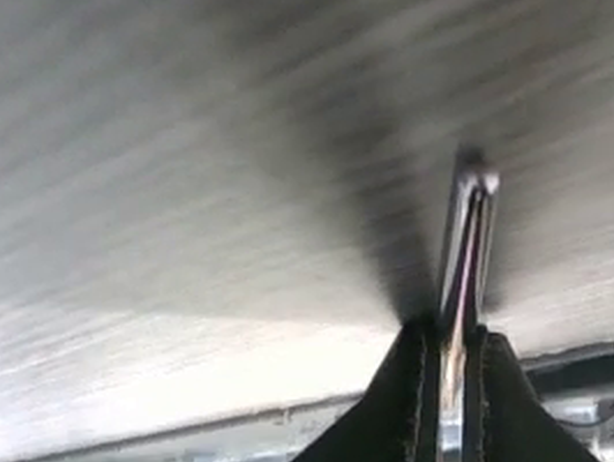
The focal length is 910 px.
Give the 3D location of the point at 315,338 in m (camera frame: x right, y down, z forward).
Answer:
(0.002, 0.017, 0.149)

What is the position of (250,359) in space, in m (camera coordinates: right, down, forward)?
(-0.009, 0.023, 0.166)

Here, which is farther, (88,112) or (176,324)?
(176,324)

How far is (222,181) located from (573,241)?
47mm

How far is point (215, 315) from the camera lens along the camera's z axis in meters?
0.120

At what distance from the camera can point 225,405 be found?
0.832 ft

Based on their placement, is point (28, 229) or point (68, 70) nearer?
point (68, 70)

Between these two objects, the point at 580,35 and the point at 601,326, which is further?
the point at 601,326

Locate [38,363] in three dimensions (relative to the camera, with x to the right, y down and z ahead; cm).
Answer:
(-4.0, 2.0, 14.5)

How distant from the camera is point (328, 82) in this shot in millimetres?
53

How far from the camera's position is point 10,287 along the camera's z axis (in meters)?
0.095

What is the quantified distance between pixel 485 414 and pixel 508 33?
0.060 m

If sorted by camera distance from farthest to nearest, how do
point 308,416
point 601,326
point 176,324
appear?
1. point 308,416
2. point 601,326
3. point 176,324

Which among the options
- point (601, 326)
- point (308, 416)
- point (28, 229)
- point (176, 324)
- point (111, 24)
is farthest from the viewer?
point (308, 416)

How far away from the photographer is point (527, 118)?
0.200 feet

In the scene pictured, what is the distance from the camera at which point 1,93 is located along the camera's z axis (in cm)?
5.2

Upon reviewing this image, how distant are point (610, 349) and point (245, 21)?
206mm

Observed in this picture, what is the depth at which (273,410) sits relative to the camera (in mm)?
299

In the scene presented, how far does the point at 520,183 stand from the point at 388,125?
2.0 cm

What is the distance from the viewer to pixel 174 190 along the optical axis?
7.0 cm

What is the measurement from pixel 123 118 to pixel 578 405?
0.225m

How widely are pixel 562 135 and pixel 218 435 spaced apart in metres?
0.326

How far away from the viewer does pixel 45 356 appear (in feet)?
0.455
